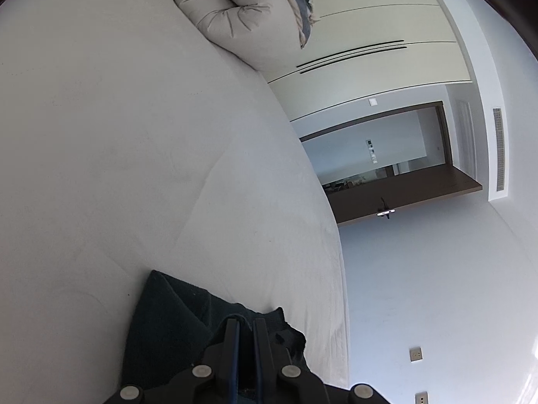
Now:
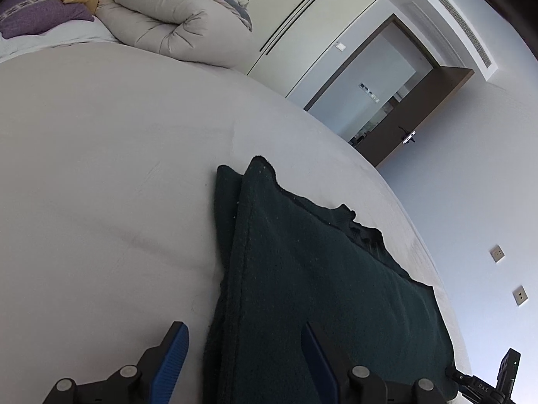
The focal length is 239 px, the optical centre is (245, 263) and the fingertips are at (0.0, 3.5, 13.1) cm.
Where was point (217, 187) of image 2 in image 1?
[139, 302]
